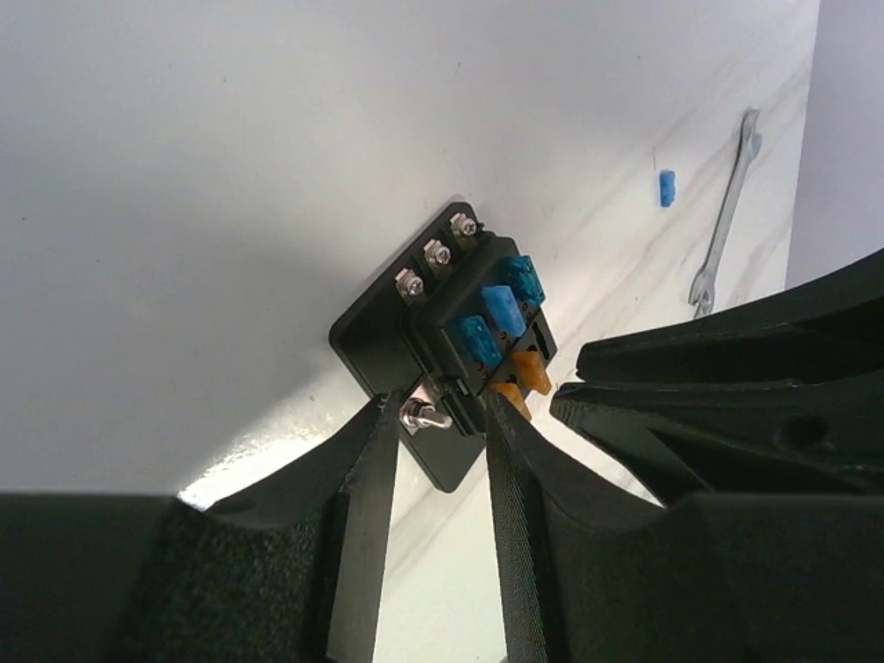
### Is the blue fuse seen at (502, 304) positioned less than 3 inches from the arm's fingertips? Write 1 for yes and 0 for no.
1

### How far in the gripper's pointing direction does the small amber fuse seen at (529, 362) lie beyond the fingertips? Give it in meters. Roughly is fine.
Roughly 0.02 meters.

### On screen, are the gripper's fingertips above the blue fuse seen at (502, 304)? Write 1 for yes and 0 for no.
0.

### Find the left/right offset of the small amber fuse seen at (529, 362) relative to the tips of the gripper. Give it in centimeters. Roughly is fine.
Right by 3 centimeters.

